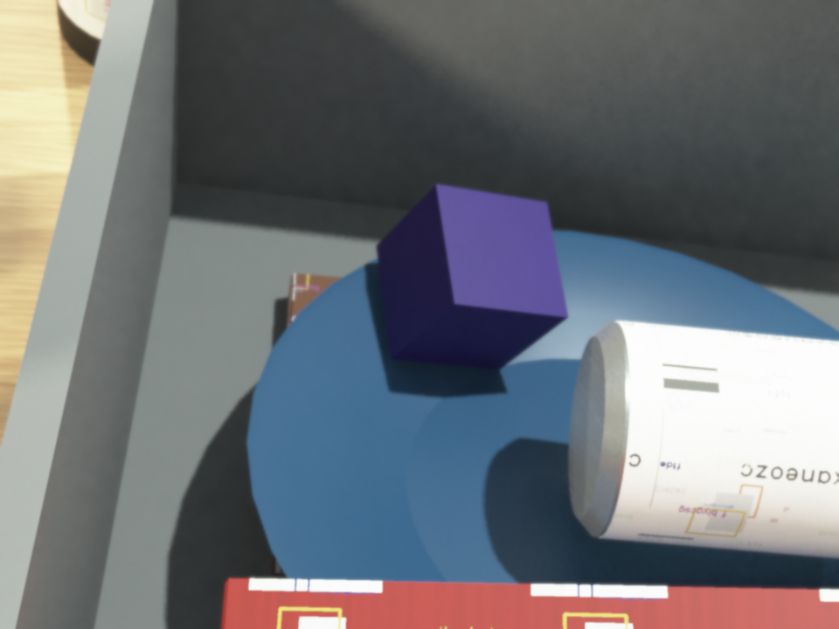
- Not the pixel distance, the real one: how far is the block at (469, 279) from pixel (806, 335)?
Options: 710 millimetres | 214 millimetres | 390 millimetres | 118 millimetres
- 118 millimetres
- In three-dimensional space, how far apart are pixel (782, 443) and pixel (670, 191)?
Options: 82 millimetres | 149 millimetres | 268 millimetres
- 149 millimetres
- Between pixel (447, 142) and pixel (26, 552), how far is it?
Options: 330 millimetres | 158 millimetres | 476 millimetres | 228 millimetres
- 228 millimetres
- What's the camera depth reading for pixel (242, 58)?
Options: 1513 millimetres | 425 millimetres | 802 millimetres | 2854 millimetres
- 425 millimetres
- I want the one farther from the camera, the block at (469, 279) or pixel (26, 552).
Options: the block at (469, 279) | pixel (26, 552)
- the block at (469, 279)
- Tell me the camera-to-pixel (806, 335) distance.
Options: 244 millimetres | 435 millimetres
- 435 millimetres
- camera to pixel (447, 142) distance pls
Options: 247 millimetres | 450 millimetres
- 450 millimetres
